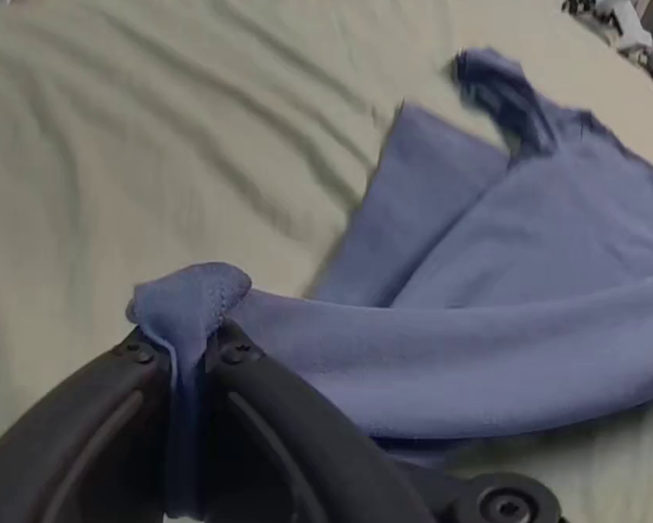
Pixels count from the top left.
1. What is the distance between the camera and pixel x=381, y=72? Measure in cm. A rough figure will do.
42
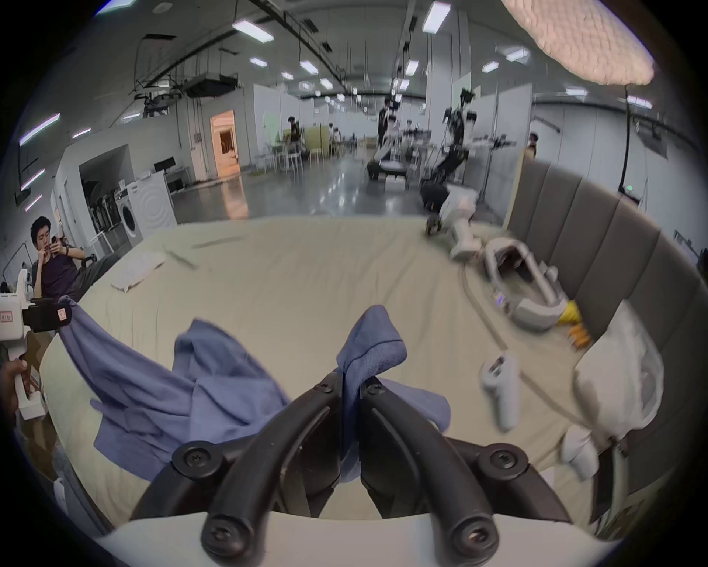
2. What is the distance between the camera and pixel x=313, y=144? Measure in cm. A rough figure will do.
539
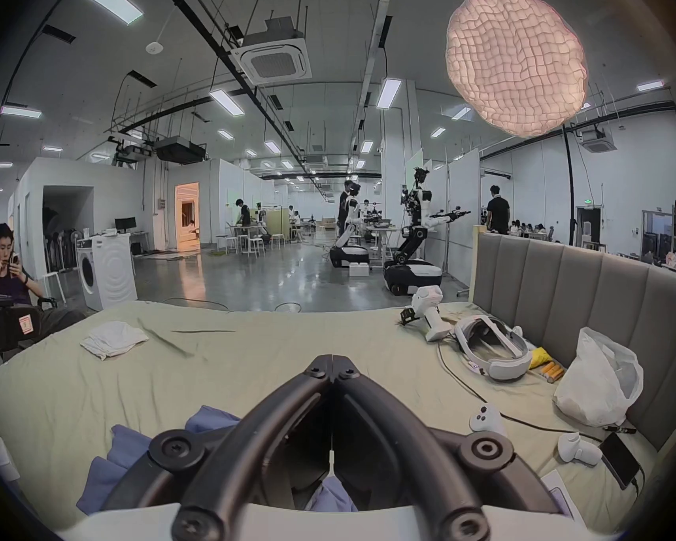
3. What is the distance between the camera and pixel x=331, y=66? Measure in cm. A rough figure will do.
390
